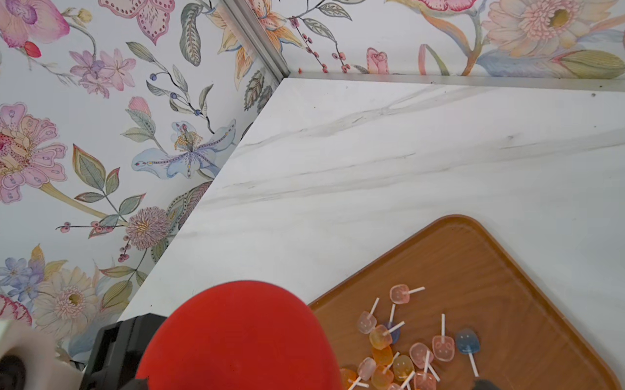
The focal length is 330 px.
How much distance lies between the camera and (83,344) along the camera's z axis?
661mm

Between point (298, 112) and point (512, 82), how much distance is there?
1.231ft

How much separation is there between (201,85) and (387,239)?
1.737 feet

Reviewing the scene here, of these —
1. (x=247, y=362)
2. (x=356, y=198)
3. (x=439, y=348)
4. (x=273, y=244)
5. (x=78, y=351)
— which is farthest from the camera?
(x=78, y=351)

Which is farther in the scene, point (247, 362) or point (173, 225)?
point (173, 225)

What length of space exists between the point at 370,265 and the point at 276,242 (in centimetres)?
17.5

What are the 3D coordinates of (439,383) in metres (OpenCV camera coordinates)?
(0.123, 0.172, 0.311)

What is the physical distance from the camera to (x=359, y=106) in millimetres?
597

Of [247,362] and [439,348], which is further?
[439,348]

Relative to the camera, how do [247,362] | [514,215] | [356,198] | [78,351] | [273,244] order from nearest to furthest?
1. [247,362]
2. [514,215]
3. [356,198]
4. [273,244]
5. [78,351]

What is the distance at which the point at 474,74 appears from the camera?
0.521 metres

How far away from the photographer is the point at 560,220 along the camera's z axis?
0.337 meters

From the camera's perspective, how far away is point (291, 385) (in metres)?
0.094

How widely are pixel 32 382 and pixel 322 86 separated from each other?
2.132 feet

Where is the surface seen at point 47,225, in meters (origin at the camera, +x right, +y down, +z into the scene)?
(-0.474, 0.052, 0.582)

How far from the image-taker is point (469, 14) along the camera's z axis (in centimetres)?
45.3

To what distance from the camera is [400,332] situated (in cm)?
35.3

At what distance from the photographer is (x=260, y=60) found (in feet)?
2.673

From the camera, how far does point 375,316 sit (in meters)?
0.377

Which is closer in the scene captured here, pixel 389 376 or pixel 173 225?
pixel 389 376

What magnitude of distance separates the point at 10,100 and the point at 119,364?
563mm

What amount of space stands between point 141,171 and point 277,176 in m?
0.295

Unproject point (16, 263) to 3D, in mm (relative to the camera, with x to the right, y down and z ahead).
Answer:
(-513, 112, 559)
